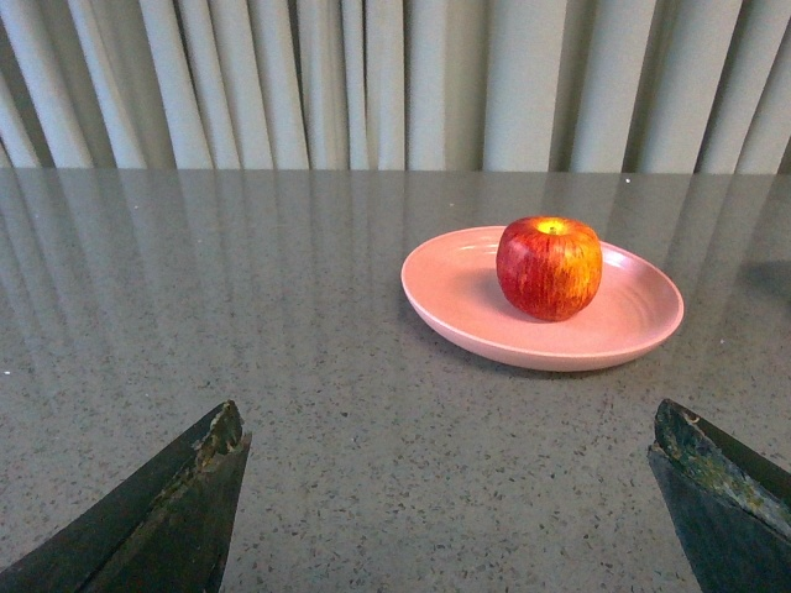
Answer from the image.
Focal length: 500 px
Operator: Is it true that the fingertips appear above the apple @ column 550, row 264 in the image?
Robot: No
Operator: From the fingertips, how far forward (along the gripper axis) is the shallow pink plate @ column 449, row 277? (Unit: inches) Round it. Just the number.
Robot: 11
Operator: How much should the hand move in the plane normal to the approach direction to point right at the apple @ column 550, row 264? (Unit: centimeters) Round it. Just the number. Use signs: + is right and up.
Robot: [+9, -6]
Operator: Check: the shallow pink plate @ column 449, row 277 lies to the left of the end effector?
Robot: No
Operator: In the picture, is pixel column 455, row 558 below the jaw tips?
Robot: Yes
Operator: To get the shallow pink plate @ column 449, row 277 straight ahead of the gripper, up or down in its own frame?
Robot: down
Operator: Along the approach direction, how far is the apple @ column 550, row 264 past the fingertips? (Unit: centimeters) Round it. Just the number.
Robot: 20
